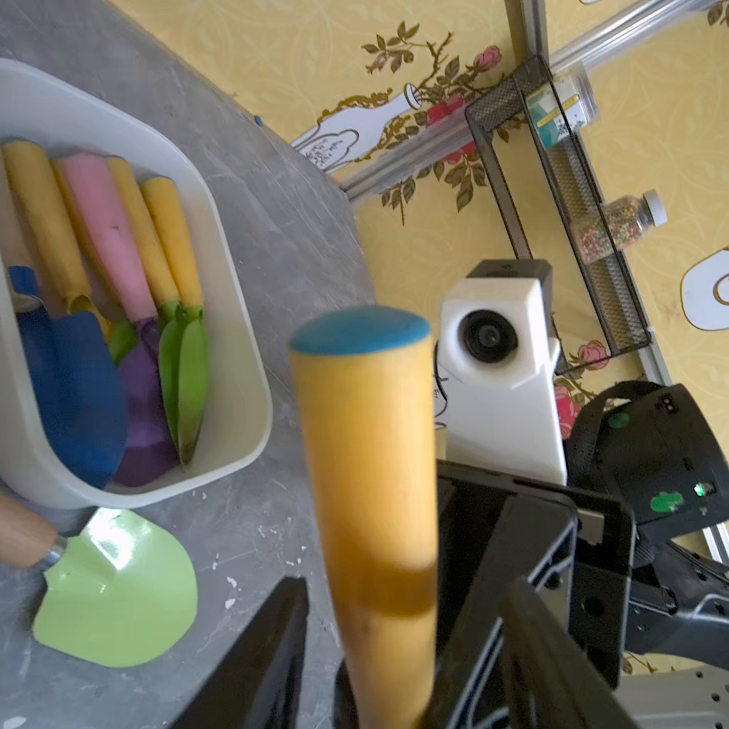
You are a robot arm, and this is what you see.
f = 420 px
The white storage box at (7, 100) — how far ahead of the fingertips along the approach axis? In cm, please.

22.1cm

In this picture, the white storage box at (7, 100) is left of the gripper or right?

left

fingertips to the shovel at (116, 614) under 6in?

no

